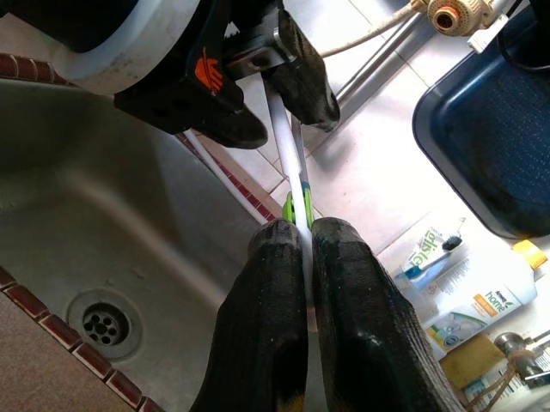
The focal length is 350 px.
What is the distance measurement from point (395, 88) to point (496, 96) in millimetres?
125

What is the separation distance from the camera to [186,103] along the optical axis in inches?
4.29

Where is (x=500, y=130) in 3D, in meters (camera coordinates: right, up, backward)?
(0.288, 0.096, -0.439)

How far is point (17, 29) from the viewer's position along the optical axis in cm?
32.0

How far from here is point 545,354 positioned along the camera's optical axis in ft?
1.694

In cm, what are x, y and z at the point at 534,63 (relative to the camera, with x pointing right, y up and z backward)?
(30.3, 16.6, -40.1)

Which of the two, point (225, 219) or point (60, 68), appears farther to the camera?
point (225, 219)

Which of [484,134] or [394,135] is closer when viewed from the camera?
[484,134]

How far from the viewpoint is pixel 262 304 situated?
6.2cm

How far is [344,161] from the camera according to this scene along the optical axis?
1.708 ft

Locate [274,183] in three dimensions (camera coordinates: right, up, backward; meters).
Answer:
(-0.003, 0.033, -0.542)

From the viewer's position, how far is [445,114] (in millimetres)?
451

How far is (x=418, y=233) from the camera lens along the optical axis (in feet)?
1.742

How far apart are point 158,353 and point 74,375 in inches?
10.30

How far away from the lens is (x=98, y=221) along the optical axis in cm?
45.3

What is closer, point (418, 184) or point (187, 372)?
point (187, 372)

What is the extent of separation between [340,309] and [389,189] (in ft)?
1.604

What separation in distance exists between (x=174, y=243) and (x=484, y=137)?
443mm

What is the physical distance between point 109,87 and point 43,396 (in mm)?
119

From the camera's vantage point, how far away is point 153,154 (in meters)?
0.460

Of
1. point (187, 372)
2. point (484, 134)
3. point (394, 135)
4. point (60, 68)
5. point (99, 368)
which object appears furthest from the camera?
point (394, 135)

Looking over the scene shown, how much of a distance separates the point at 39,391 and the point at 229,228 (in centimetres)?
34.6

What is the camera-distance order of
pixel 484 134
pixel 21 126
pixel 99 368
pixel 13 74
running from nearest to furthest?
pixel 99 368 → pixel 13 74 → pixel 21 126 → pixel 484 134
